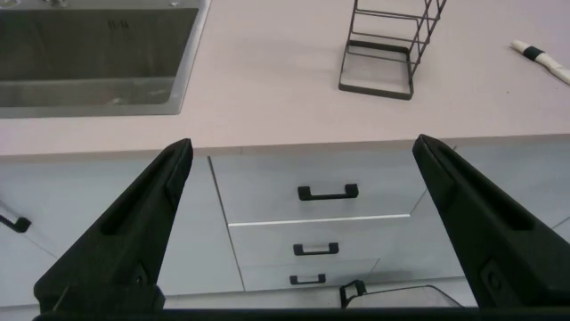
distance from the spot at pixel (x=138, y=63) to the spot at pixel (x=491, y=299) (inches)?
Answer:
about 31.3 inches
How far off is the spot at pixel (x=514, y=106) from the spot at pixel (x=466, y=108) (inches)?
Answer:
about 3.1 inches
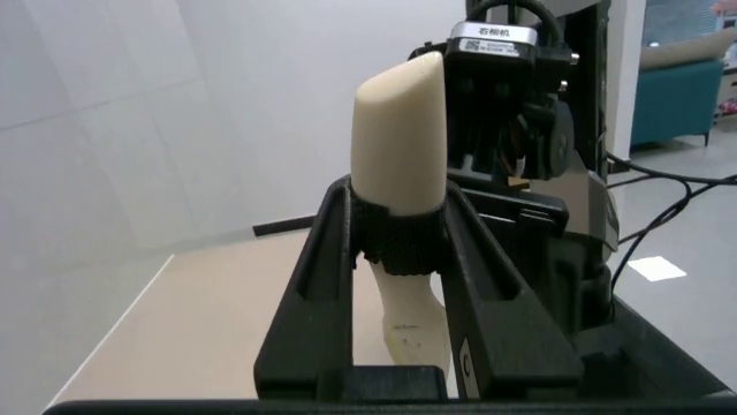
distance from the spot at pixel (x=529, y=387) to the spot at pixel (x=493, y=61) (inches)?
Answer:
about 6.7 inches
How far off is the spot at pixel (x=167, y=283) from the spot at pixel (x=63, y=372) (inches)?
Answer:
about 12.2 inches
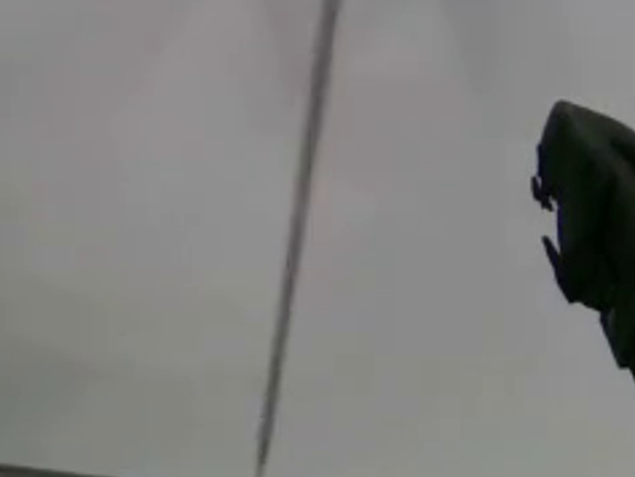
distance from the spot at pixel (x=188, y=250) to the spot at pixel (x=320, y=68) (inches)?
Answer:
about 5.7 inches
How far off is the spot at pixel (x=52, y=387) from the spot at pixel (x=435, y=87) (inches)?
Answer:
about 13.5 inches
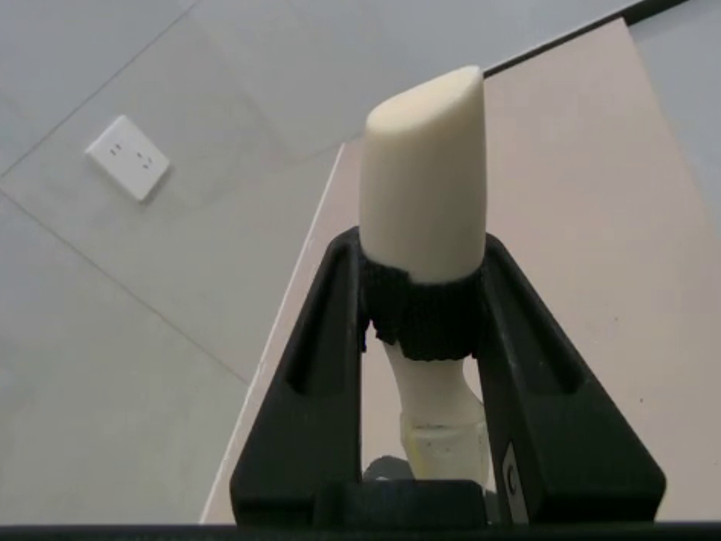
distance from the spot at pixel (x=225, y=69) to the spot at pixel (x=12, y=421) (inches)?
Answer:
about 26.7 inches
How far off is the spot at pixel (x=720, y=332) from the spot at pixel (x=16, y=184) (inches)?
Answer:
about 27.6 inches
